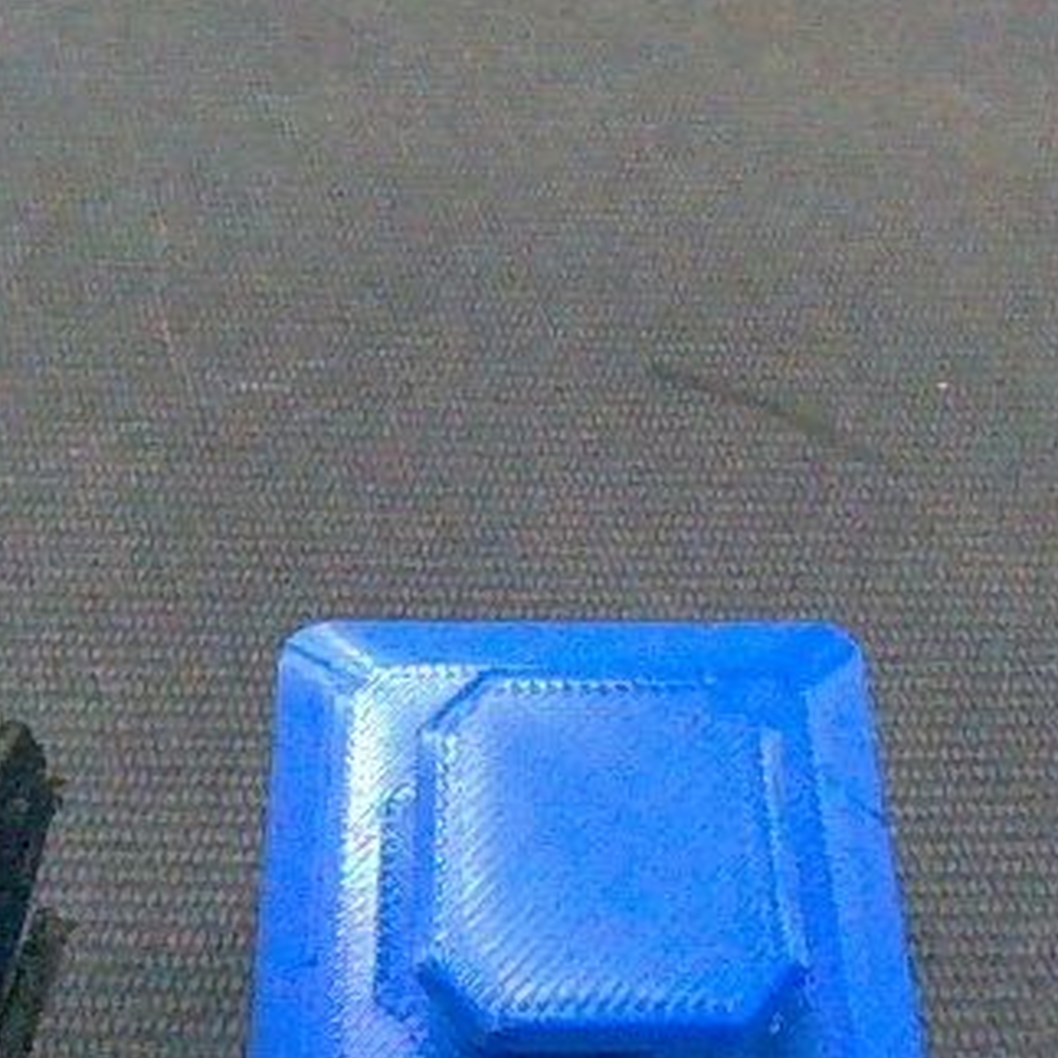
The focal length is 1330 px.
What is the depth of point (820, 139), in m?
0.237
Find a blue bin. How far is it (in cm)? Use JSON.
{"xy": [587, 1000], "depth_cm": 6.9}
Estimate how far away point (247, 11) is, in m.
0.253
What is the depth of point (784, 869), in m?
0.077
